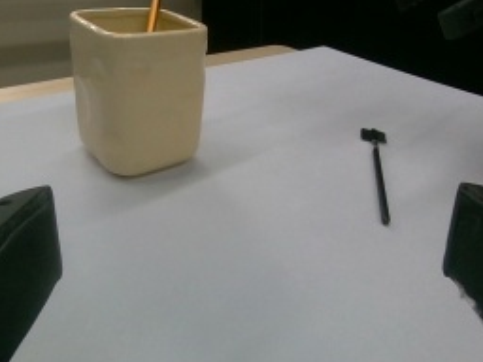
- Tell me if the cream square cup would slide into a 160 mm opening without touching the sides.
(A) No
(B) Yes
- (B)
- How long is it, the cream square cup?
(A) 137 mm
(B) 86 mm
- (A)
